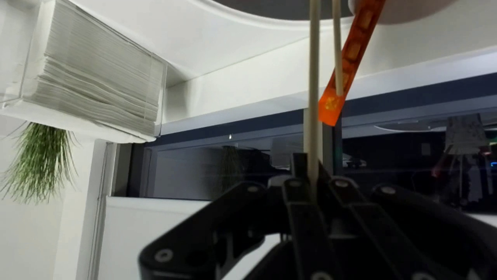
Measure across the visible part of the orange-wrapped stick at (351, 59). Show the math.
Physical span ~ 1.7 cm
Endpoints: (342, 56), (359, 63)
Span in pixels = sqrt((359 - 342)**2 + (63 - 56)**2) = 18 px
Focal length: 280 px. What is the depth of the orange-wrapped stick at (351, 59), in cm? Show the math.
Distance = focal length * physical span / span in pixels = 280 * 1.7 / 18 = 26.4 cm
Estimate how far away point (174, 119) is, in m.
0.768
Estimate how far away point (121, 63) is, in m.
0.546
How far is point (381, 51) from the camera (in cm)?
44.0
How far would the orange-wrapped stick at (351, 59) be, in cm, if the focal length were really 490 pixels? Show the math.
Distance = focal length * physical span / span in pixels = 490 * 1.7 / 18 = 46.3 cm
